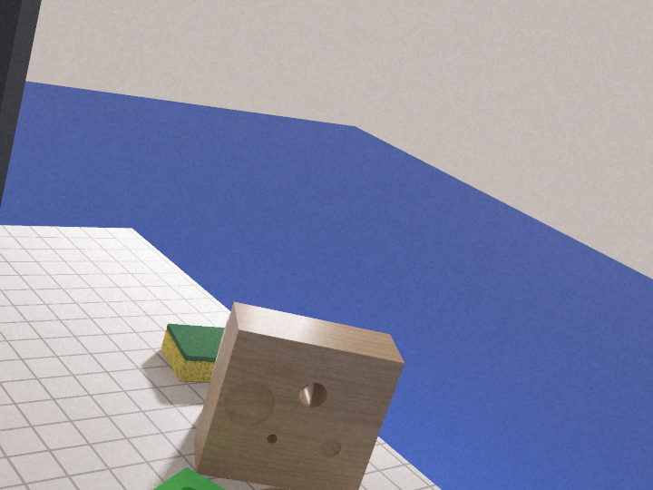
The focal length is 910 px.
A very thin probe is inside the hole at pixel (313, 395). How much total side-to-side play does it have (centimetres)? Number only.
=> 2.5
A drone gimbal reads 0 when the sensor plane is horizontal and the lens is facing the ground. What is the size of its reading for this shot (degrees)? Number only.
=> 73
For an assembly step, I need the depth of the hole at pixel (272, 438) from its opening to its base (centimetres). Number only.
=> 1.2
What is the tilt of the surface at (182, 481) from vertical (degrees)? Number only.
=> 90
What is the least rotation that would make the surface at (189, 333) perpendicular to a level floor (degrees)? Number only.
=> 90
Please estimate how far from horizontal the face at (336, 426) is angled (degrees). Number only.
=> 90
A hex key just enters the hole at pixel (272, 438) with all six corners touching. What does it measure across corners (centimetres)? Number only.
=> 0.9
